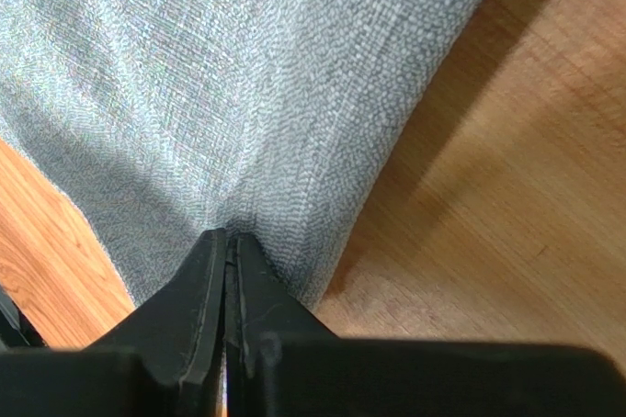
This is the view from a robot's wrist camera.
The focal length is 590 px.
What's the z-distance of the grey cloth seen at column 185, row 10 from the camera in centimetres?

13.4 cm

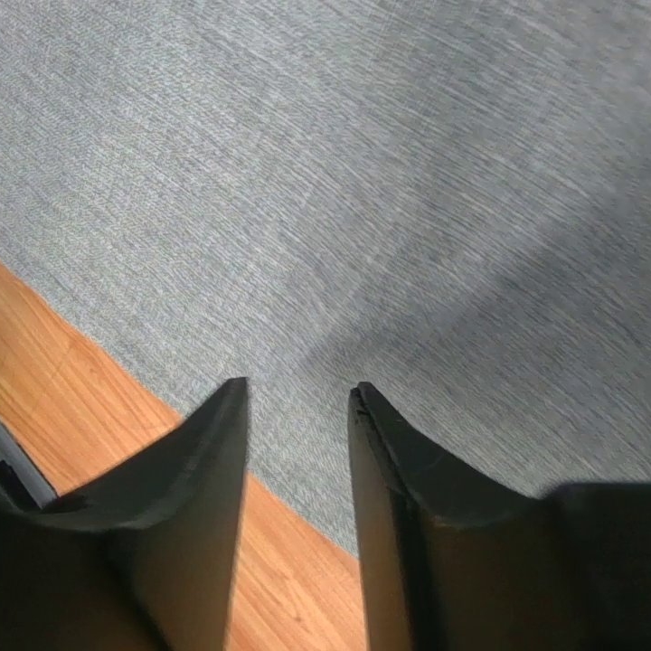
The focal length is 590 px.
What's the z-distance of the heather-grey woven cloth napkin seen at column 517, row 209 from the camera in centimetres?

12.9 cm

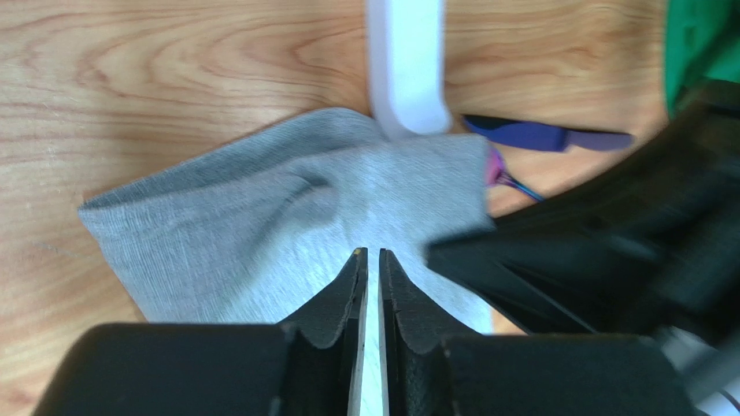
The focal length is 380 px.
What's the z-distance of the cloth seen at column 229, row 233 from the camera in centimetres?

14.6 cm

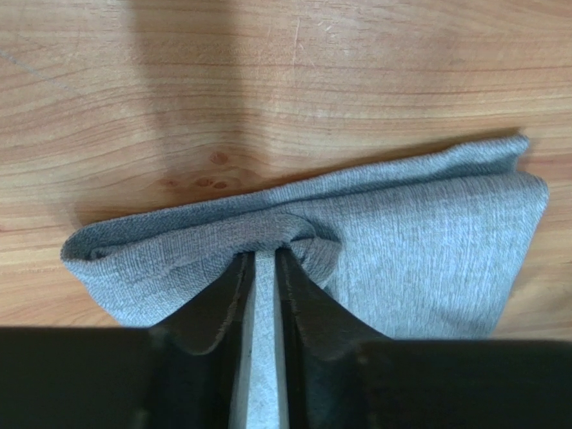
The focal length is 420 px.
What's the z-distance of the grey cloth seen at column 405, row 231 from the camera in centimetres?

14.6 cm

